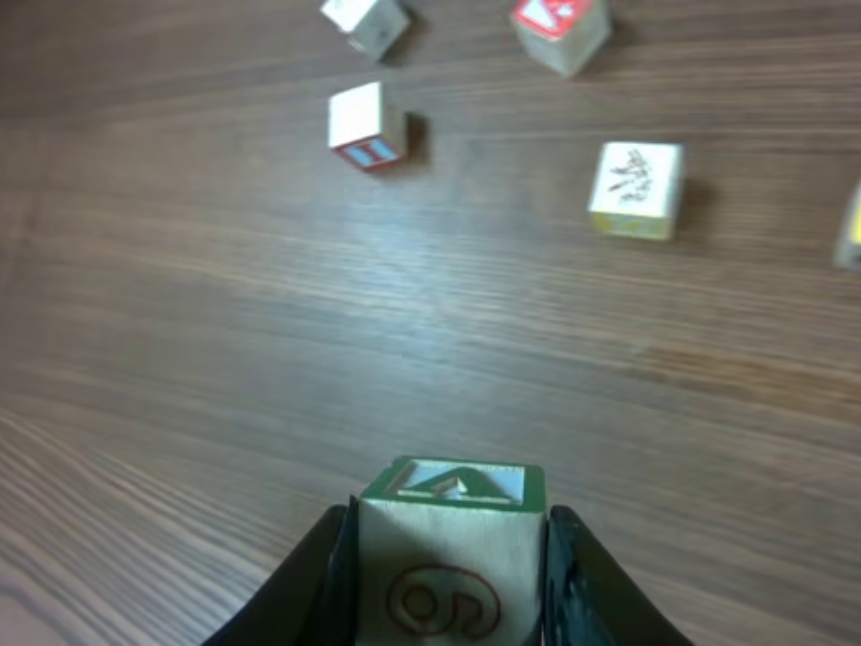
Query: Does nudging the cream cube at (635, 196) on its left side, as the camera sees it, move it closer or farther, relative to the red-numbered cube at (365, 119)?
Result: Farther.
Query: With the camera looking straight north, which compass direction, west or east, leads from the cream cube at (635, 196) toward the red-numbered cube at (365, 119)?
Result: West.
